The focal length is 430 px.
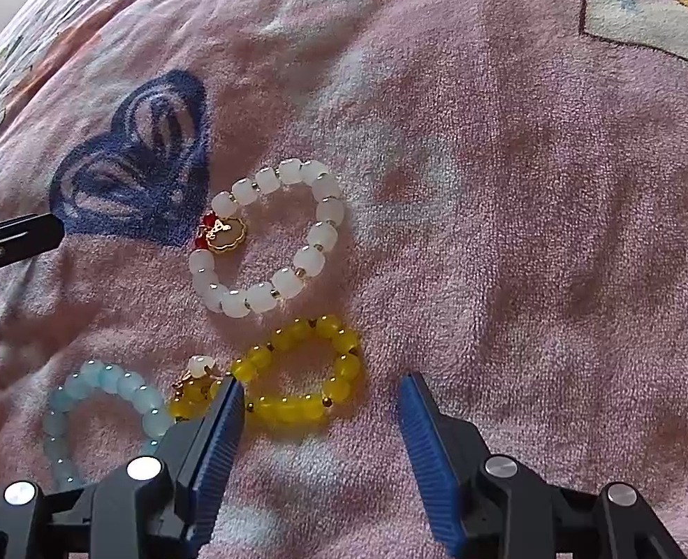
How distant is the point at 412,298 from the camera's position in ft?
0.43

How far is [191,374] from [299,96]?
0.405ft

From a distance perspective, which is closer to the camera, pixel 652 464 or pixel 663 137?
pixel 652 464

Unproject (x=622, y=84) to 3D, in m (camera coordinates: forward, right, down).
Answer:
(0.121, 0.103, -0.070)

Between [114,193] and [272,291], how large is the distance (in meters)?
0.11

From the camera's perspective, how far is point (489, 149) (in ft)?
0.43

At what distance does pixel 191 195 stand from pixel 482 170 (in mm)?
120

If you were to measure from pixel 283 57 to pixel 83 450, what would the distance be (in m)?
0.20

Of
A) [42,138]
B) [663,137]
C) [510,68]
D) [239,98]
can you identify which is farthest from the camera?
[42,138]

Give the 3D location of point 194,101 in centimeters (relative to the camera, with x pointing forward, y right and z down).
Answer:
(19.5, -7.5, -9.0)

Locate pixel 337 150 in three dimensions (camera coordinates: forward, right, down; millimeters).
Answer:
(159, -2, -49)

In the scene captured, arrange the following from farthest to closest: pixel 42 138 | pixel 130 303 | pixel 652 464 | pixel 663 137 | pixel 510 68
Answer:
1. pixel 42 138
2. pixel 130 303
3. pixel 510 68
4. pixel 663 137
5. pixel 652 464

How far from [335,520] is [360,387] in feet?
0.13

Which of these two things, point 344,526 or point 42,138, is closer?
point 344,526

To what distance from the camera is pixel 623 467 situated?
8.8 cm

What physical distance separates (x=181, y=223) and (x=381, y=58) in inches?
4.35

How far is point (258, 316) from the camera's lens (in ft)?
0.48

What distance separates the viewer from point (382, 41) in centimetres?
16.7

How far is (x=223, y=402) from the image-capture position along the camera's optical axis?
103mm

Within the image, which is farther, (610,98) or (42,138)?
(42,138)

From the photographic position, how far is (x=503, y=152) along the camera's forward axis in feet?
0.43

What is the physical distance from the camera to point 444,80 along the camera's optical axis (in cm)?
14.7

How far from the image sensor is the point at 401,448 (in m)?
0.11
